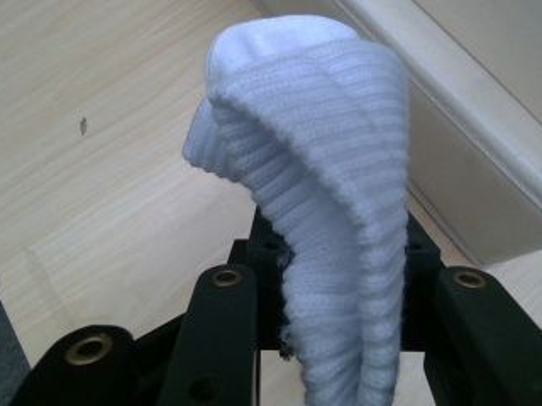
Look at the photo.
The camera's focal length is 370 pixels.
* **depth at pixel <217, 234>:** 26.6 cm
* **depth at the white ribbed sock located at <317, 170>:** 7.1 cm
* **depth at pixel <456, 122>:** 16.4 cm
* **depth at pixel <290, 383>:** 23.2 cm
* **depth at pixel <109, 126>:** 30.2 cm
* **depth at pixel <182, 32>:** 32.1 cm
